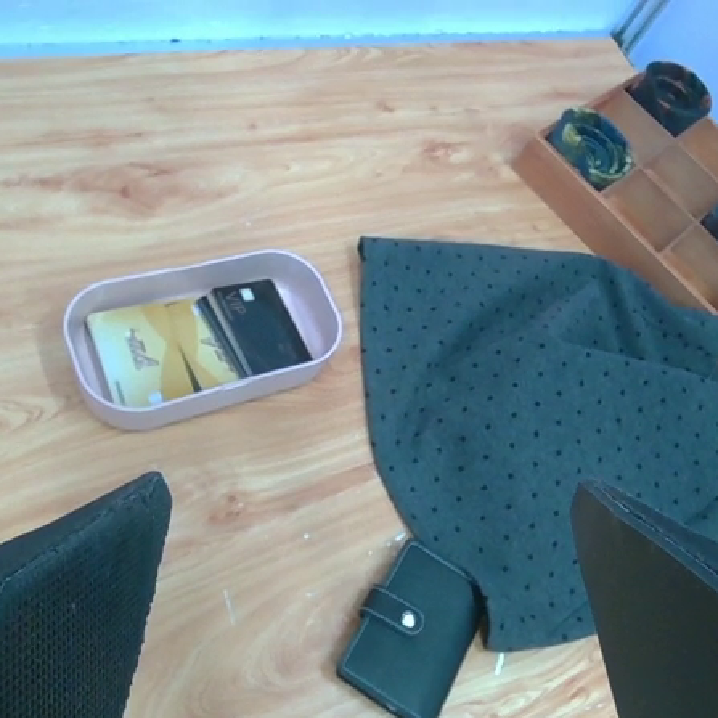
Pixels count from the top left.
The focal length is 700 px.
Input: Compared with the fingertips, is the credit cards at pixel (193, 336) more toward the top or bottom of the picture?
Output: top
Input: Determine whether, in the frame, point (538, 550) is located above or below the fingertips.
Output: below
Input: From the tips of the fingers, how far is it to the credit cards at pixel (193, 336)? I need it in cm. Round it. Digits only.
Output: 39
